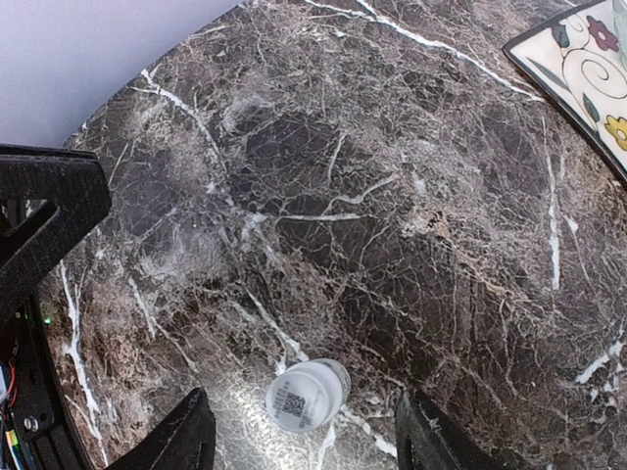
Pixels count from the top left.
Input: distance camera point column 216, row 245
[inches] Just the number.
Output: 8.0
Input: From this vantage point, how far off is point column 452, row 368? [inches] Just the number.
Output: 5.9
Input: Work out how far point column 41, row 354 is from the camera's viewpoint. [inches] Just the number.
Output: 8.1
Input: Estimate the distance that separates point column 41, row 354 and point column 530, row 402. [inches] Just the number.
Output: 13.5
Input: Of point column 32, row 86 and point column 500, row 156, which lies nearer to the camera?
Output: point column 500, row 156
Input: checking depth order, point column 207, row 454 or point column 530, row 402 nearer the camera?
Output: point column 207, row 454
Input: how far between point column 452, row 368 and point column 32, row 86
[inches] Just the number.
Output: 17.3
